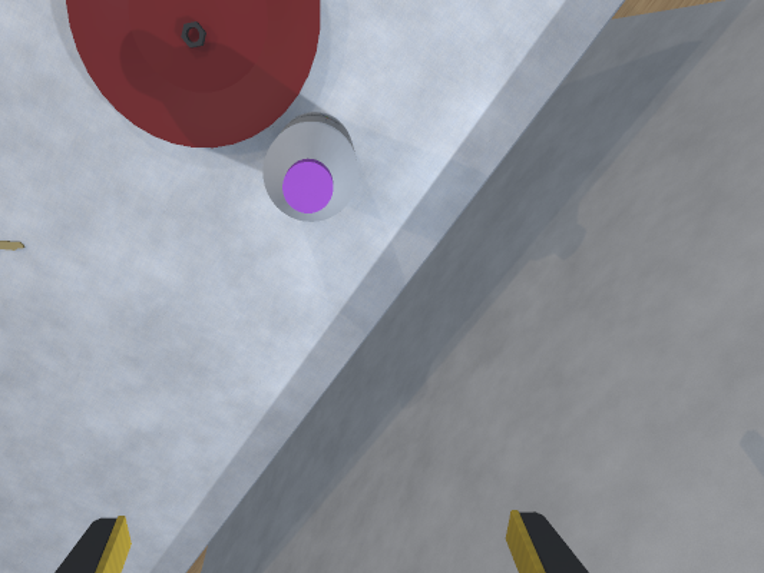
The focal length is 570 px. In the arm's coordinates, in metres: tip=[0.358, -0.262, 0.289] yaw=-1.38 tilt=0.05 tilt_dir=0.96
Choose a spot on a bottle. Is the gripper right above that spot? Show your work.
Bottle: at (308, 174)
Spot straight below the gripper: (327, 201)
Offset right in the picture: about -0.011 m
Offset up in the picture: about 0.021 m
Picture right, in the arm's axes = (cos(yaw), sin(yaw)) = (cos(-1.38), sin(-1.38)) = (0.190, -0.982)
Picture up, in the arm's axes = (-sin(yaw), cos(yaw)) = (0.982, 0.190)
Move = offset right * picture right + offset up * picture up = -0.011 * (0.190, -0.982) + 0.021 * (0.982, 0.190) = (0.019, 0.015) m
New position = tip + move = (0.358, -0.262) + (0.019, 0.015) = (0.377, -0.247) m
Length of the move = sqrt(0.019^2 + 0.015^2) = 0.024 m
Lined up (within 0.02 m)? 0.024 >= 0.02, so no
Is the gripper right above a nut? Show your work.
Nut: at (187, 32)
Spot straight below the gripper: (327, 201)
Offset right in the picture: about -0.106 m
Offset up in the picture: about 0.103 m
Picture right, in the arm's axes = (cos(yaw), sin(yaw)) = (cos(-1.38), sin(-1.38)) = (0.190, -0.982)
Picture up, in the arm's axes = (-sin(yaw), cos(yaw)) = (0.982, 0.190)
Move = offset right * picture right + offset up * picture up = -0.106 * (0.190, -0.982) + 0.103 * (0.982, 0.190) = (0.081, 0.124) m
New position = tip + move = (0.358, -0.262) + (0.081, 0.124) = (0.439, -0.138) m
Length of the move = sqrt(0.081^2 + 0.124^2) = 0.148 m
Lined up (within 0.02 m)? 0.148 >= 0.02, so no
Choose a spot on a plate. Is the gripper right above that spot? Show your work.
Plate: at (204, 79)
Spot straight below the gripper: (327, 201)
Offset right in the picture: about -0.099 m
Offset up in the picture: about 0.070 m
Picture right, in the arm's axes = (cos(yaw), sin(yaw)) = (cos(-1.38), sin(-1.38)) = (0.190, -0.982)
Picture up, in the arm's axes = (-sin(yaw), cos(yaw)) = (0.982, 0.190)
Move = offset right * picture right + offset up * picture up = -0.099 * (0.190, -0.982) + 0.070 * (0.982, 0.190) = (0.050, 0.111) m
New position = tip + move = (0.358, -0.262) + (0.050, 0.111) = (0.408, -0.151) m
Length of the move = sqrt(0.050^2 + 0.111^2) = 0.122 m
Lined up (within 0.02 m)? 0.122 >= 0.02, so no
